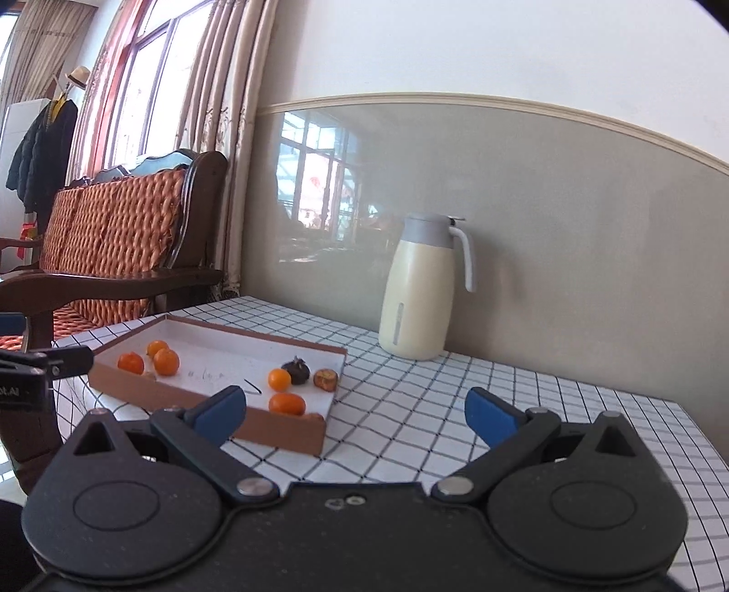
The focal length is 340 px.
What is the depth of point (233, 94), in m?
0.829
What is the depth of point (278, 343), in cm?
54.1
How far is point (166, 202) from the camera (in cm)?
83.9
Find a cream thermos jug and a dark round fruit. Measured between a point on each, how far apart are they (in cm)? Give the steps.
Cream thermos jug: at (421, 280), depth ~ 61.7 cm
Dark round fruit: at (300, 373), depth ~ 48.5 cm
Gap across the image ~ 24.8 cm
Depth gap = 61.7 - 48.5 = 13.2 cm
Total distance = sqrt(gap across the image**2 + depth gap**2) = sqrt(24.8**2 + 13.2**2) = 28.1 cm
